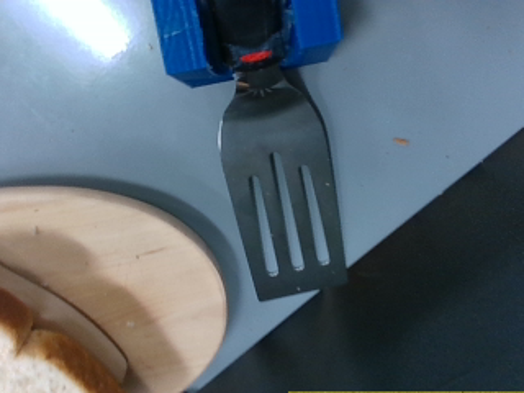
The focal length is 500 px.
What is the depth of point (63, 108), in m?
0.19
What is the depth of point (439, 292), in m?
0.39
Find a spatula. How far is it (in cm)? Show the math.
Position in the image: (275, 153)
Edges: (222, 152), (327, 135)
Apparent span = sqrt((327 - 222)^2 + (152 - 135)^2) = 106 px
Actual span ≈ 4.2 cm
Depth = focal length * actual span / apparent span = 500 * 4.2 / 106 = 19.8 cm
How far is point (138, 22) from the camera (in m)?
0.18
